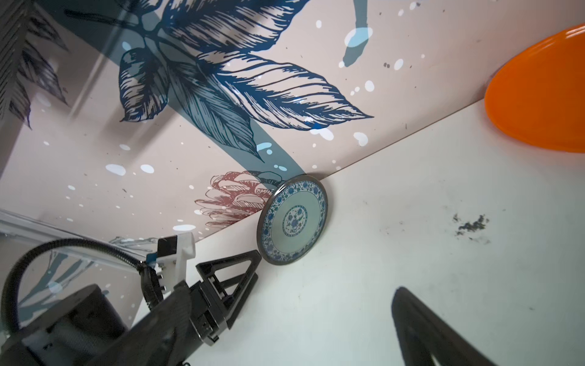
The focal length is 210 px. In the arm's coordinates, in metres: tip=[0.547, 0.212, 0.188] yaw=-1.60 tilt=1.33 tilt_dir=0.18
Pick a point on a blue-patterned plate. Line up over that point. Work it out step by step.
Blue-patterned plate: at (293, 216)
Spot straight below the gripper: (406, 346)
Offset right in the image ≈ -0.117 m
Offset up in the image ≈ 0.181 m
Image right, in the arm's axes = (cos(yaw), sin(yaw)) = (cos(-1.60), sin(-1.60)) = (-0.029, -1.000)
Image up, in the arm's axes = (-sin(yaw), cos(yaw)) = (1.000, -0.029)
Move = offset right · image right + offset up · image up = -0.117 · (-0.029, -1.000) + 0.181 · (1.000, -0.029) = (0.184, 0.112) m
Target = tip + move = (0.547, 0.212) + (0.184, 0.112) = (0.731, 0.324) m
Distance to move = √(0.184² + 0.112²) = 0.215 m
Already lined up (within 0.02 m)? 0.215 ≥ 0.02, so no
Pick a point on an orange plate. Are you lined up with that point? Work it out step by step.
Orange plate: at (535, 95)
Spot straight below the gripper: (406, 346)
Offset right in the image ≈ 0.207 m
Offset up in the image ≈ 0.178 m
Image right, in the arm's axes = (cos(yaw), sin(yaw)) = (cos(-1.60), sin(-1.60)) = (-0.029, -1.000)
Image up, in the arm's axes = (-sin(yaw), cos(yaw)) = (1.000, -0.029)
Move = offset right · image right + offset up · image up = 0.207 · (-0.029, -1.000) + 0.178 · (1.000, -0.029) = (0.172, -0.212) m
Target = tip + move = (0.547, 0.212) + (0.172, -0.212) = (0.719, 0.000) m
Distance to move = √(0.172² + (-0.212)²) = 0.273 m
Lined up (within 0.02 m)? 0.273 ≥ 0.02, so no
